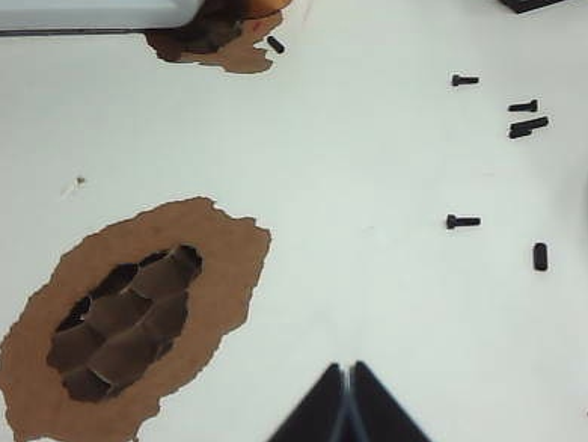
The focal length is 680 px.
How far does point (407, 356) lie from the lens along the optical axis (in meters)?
0.24

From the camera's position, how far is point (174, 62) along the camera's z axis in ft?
1.31

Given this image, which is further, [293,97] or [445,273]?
[293,97]

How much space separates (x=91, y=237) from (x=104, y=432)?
9.5 centimetres

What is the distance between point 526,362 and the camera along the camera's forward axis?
0.23 meters

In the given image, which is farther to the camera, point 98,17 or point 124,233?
point 98,17

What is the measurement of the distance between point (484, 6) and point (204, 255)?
0.787ft

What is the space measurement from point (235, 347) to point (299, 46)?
0.21m

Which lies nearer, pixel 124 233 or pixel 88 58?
pixel 124 233

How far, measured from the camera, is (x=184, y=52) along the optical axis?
406mm

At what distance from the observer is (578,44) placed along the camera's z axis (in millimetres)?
362

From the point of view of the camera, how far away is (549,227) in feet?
0.89

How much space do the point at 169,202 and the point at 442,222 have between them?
0.12 m

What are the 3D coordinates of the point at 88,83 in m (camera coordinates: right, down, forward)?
(-0.116, -0.078, 0.393)

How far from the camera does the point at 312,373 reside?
23.6cm

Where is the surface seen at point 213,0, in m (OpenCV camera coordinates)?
(-0.050, -0.138, 0.429)

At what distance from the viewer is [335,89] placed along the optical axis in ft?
1.18

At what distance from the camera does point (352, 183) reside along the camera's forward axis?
303 mm

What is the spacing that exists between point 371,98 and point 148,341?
0.17 m

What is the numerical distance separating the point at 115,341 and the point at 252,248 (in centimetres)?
6.3

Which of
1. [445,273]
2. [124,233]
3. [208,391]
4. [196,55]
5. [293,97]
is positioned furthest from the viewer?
[196,55]

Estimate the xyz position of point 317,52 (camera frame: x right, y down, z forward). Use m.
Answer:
(0.013, -0.097, 0.389)

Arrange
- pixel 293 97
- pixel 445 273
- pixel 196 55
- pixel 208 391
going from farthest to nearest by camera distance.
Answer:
pixel 196 55, pixel 293 97, pixel 445 273, pixel 208 391
